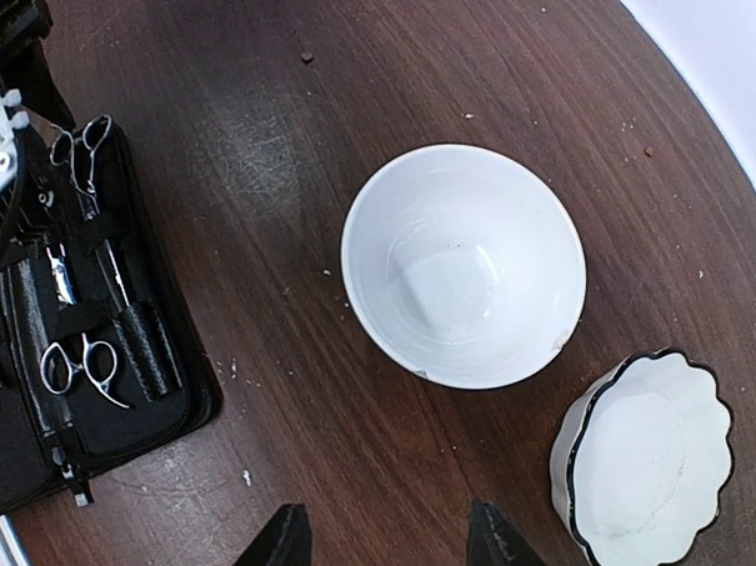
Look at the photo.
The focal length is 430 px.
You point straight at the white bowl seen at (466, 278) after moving 4.6 centimeters to the right and 0.1 centimeters up.
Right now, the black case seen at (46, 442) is 22.7 centimeters from the gripper tips.
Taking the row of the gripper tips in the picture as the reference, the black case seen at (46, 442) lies above it.
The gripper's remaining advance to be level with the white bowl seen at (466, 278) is 16.2 centimeters.
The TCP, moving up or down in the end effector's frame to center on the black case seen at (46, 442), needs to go 6.9 centimeters down.
